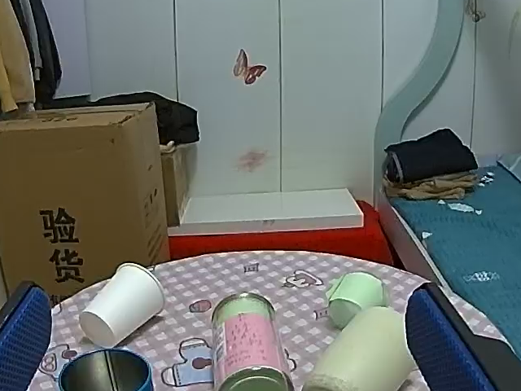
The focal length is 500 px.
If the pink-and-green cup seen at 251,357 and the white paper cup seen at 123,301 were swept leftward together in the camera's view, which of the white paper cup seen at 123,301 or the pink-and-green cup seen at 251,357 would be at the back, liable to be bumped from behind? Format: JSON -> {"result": "the pink-and-green cup"}
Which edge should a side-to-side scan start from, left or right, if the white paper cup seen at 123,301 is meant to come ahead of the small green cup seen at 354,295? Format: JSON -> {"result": "left"}
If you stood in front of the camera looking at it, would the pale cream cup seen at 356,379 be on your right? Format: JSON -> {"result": "no"}
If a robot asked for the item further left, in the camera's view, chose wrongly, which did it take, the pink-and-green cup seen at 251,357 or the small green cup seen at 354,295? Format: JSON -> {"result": "the small green cup"}
